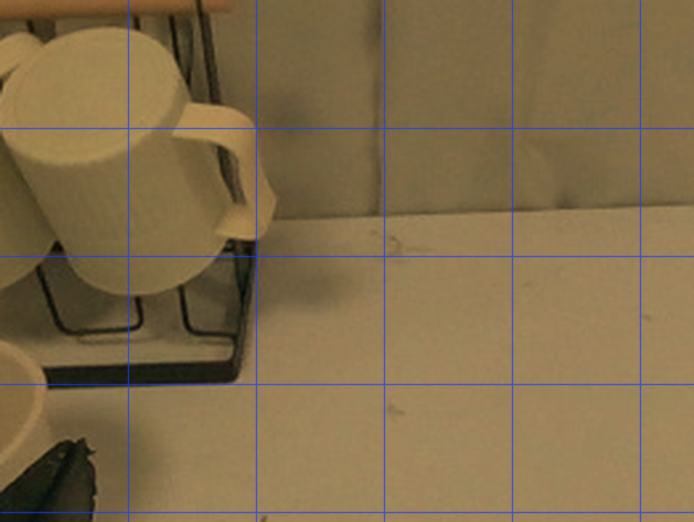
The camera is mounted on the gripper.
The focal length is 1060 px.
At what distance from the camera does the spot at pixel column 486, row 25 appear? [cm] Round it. 54 centimetres
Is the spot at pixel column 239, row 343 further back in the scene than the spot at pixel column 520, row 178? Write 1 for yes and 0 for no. 0
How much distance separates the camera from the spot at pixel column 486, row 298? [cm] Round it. 56 centimetres
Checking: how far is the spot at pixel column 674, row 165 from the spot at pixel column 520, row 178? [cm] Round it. 9 centimetres
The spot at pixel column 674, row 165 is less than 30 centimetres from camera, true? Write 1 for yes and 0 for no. 0
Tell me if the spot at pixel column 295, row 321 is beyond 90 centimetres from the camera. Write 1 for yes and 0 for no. 0
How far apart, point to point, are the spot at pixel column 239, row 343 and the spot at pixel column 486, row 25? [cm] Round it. 21 centimetres
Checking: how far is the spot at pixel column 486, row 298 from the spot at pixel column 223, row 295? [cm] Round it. 14 centimetres
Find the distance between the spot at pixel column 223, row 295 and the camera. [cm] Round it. 57 centimetres
